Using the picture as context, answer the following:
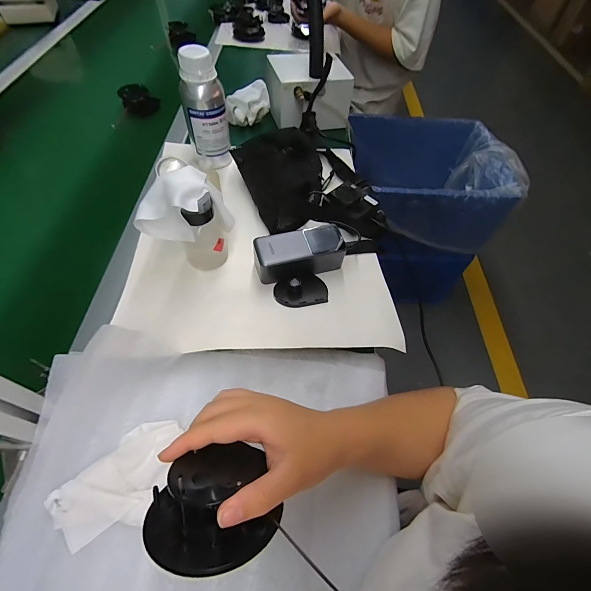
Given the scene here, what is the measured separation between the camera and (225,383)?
385 millimetres

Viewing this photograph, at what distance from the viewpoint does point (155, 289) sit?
462mm

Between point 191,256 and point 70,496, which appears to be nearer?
point 70,496

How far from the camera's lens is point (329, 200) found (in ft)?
1.775

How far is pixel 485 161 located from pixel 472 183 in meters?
0.074

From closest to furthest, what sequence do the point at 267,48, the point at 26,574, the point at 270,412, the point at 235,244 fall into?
the point at 270,412
the point at 26,574
the point at 235,244
the point at 267,48

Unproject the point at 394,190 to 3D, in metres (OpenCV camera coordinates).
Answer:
(0.270, -0.288, 0.862)

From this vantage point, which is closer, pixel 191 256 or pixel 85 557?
pixel 85 557

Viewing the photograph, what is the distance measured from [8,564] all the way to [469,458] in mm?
398

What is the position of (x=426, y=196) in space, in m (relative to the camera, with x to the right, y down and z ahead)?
(0.367, -0.277, 0.878)

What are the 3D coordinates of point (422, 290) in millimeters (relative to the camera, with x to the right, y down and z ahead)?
(458, -21, 1128)

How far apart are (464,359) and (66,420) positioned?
1.209m

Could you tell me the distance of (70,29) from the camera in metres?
1.001

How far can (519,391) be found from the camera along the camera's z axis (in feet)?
3.622

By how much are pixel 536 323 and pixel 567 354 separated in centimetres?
17.2

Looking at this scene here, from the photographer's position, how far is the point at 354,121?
1.108 metres

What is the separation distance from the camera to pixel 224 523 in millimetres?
199

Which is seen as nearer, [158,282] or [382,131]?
[158,282]

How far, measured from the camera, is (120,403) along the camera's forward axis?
34.2cm

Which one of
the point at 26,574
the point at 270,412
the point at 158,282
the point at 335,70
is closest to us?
the point at 270,412

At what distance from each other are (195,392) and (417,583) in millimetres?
269

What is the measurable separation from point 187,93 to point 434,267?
2.946ft

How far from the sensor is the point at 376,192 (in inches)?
34.01
